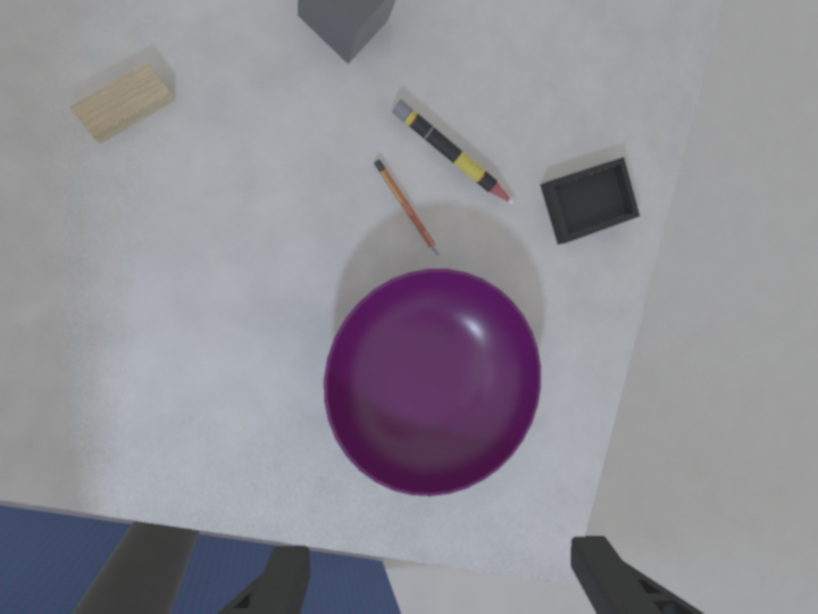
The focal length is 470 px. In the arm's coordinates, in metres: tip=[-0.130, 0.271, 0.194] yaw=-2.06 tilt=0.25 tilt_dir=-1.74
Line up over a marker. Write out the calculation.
Marker: pixel (449, 150)
Going straight down, the gripper lands at: (336, 380)
Gap right in the image: about 0.112 m
Gap up in the image: about 0.209 m
Image right, in the arm's axes = (cos(yaw), sin(yaw)) = (cos(-2.06), sin(-2.06)) = (-0.470, -0.883)
Image up, in the arm's axes = (-sin(yaw), cos(yaw)) = (0.883, -0.470)
Move = gap right * image right + gap up * image up = 0.112 * (-0.470, -0.883) + 0.209 * (0.883, -0.470) = (0.132, -0.197) m
New position = tip + move = (-0.130, 0.271) + (0.132, -0.197) = (0.002, 0.074) m
Length of the move = sqrt(0.132^2 + (-0.197)^2) = 0.237 m
Lined up before the move (within 0.02 m)? 0.237 >= 0.02, so no
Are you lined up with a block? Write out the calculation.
Block: pixel (123, 104)
Going straight down, the gripper lands at: (336, 380)
Gap right in the image: about -0.163 m
Gap up in the image: about 0.229 m
Image right, in the arm's axes = (cos(yaw), sin(yaw)) = (cos(-2.06), sin(-2.06)) = (-0.470, -0.883)
Image up, in the arm's axes = (-sin(yaw), cos(yaw)) = (0.883, -0.470)
Move = gap right * image right + gap up * image up = -0.163 * (-0.470, -0.883) + 0.229 * (0.883, -0.470) = (0.279, 0.036) m
New position = tip + move = (-0.130, 0.271) + (0.279, 0.036) = (0.149, 0.307) m
Length of the move = sqrt(0.279^2 + 0.036^2) = 0.281 m
Lined up (within 0.02 m)? 0.281 >= 0.02, so no
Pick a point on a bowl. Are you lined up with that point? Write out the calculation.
Bowl: pixel (432, 382)
Going straight down, the gripper lands at: (336, 380)
Gap right in the image: about 0.094 m
Gap up in the image: about -0.013 m
Image right, in the arm's axes = (cos(yaw), sin(yaw)) = (cos(-2.06), sin(-2.06)) = (-0.470, -0.883)
Image up, in the arm's axes = (-sin(yaw), cos(yaw)) = (0.883, -0.470)
Move = gap right * image right + gap up * image up = 0.094 * (-0.470, -0.883) + (-0.013) * (0.883, -0.470) = (-0.056, -0.077) m
New position = tip + move = (-0.130, 0.271) + (-0.056, -0.077) = (-0.186, 0.194) m
Length of the move = sqrt((-0.056)^2 + (-0.077)^2) = 0.095 m
Lined up (within 0.02 m)? 0.095 >= 0.02, so no
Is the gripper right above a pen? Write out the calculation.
Pen: pixel (406, 206)
Going straight down, the gripper lands at: (336, 380)
Gap right in the image: about 0.071 m
Gap up in the image: about 0.157 m
Image right, in the arm's axes = (cos(yaw), sin(yaw)) = (cos(-2.06), sin(-2.06)) = (-0.470, -0.883)
Image up, in the arm's axes = (-sin(yaw), cos(yaw)) = (0.883, -0.470)
Move = gap right * image right + gap up * image up = 0.071 * (-0.470, -0.883) + 0.157 * (0.883, -0.470) = (0.105, -0.136) m
New position = tip + move = (-0.130, 0.271) + (0.105, -0.136) = (-0.025, 0.135) m
Length of the move = sqrt(0.105^2 + (-0.136)^2) = 0.172 m
Lined up (within 0.02 m)? 0.172 >= 0.02, so no
